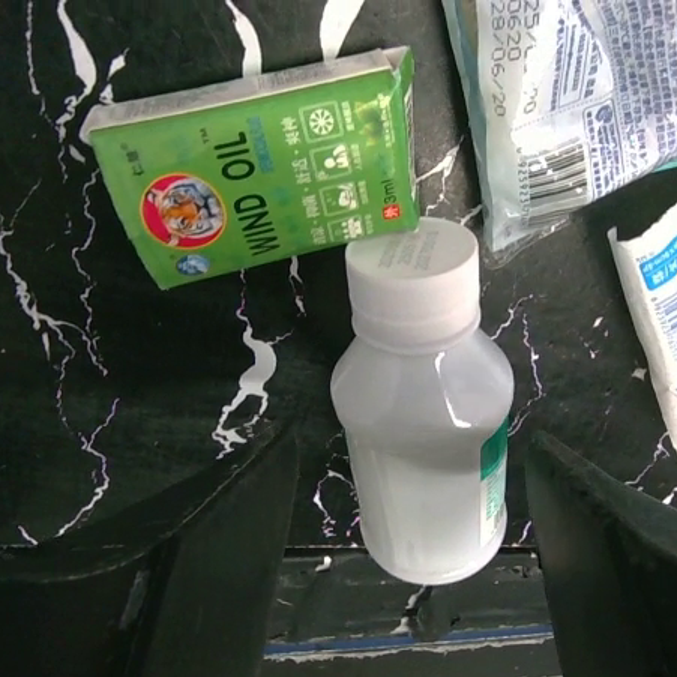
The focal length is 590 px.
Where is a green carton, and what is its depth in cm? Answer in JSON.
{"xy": [248, 171], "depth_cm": 10.6}
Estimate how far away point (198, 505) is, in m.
0.092
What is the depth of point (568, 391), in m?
0.200
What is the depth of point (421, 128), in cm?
13.2
